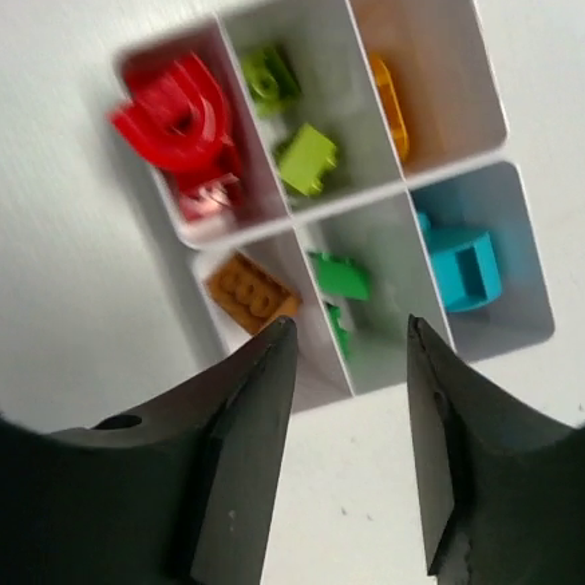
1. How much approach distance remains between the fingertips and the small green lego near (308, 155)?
about 13.5 centimetres
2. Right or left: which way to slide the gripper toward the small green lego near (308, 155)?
left
